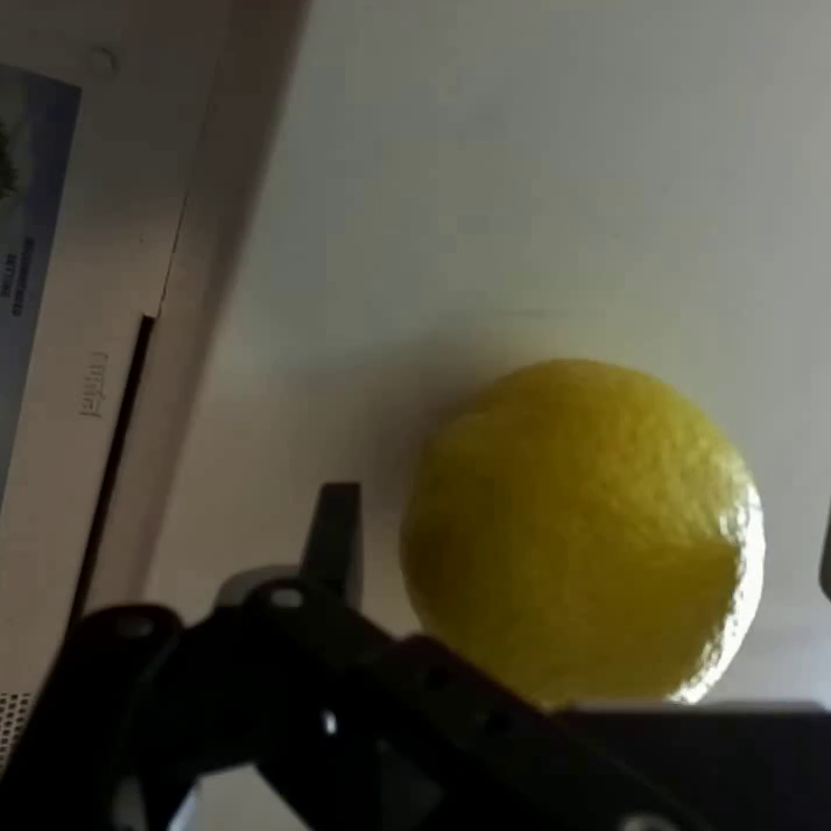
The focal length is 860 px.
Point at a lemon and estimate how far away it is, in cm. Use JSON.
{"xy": [581, 520], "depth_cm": 13.6}
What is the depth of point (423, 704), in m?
0.087
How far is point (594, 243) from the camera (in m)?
0.177
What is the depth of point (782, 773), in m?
0.087
